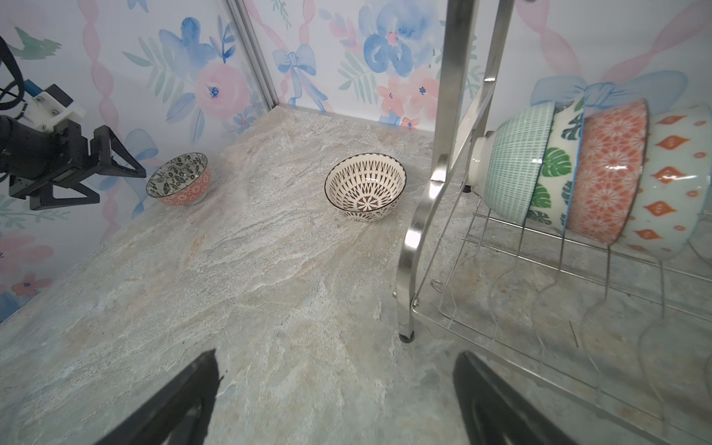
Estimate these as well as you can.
Prompt: Would the dish rack at (594, 319) be right of centre in a horizontally flipped copy of this image?
a: no
b: yes
Response: a

Prompt: Facing the lens head-on, would the flowered bowl at (616, 128) be off to your right or left?
a: right
b: left
Response: b

